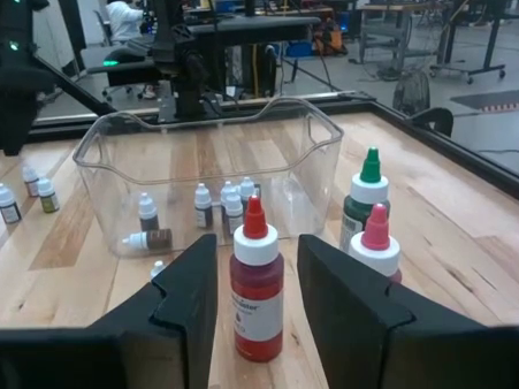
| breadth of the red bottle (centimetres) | 3.3 |
